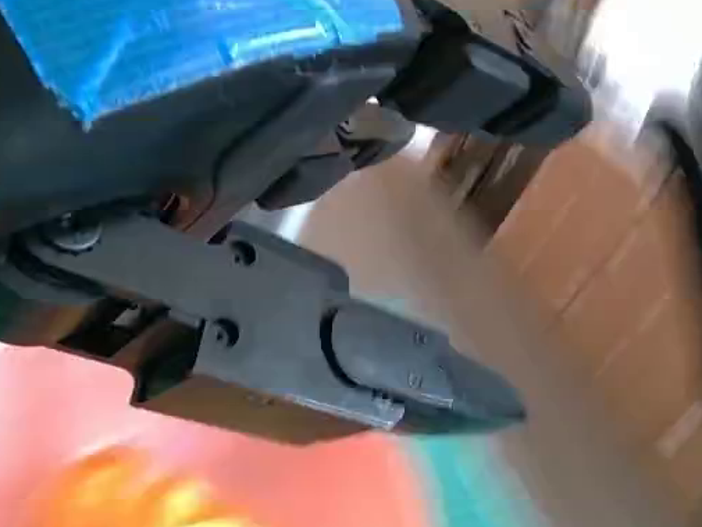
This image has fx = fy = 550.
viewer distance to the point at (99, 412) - 0.27 m
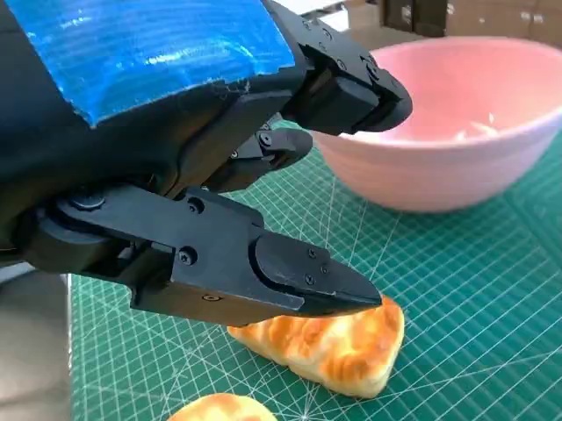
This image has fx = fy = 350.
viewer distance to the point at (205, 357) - 0.23 m
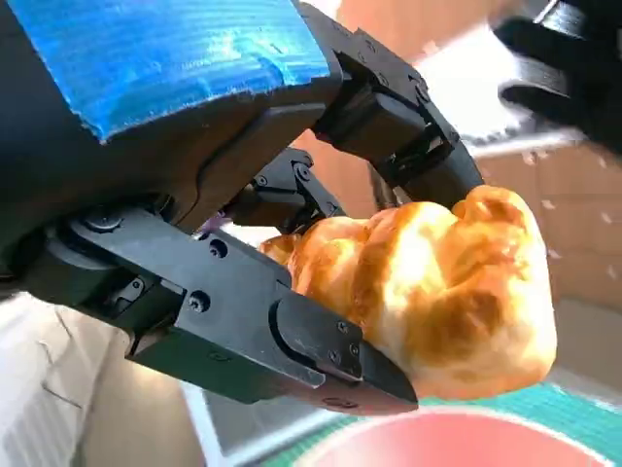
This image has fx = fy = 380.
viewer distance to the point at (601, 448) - 0.31 m
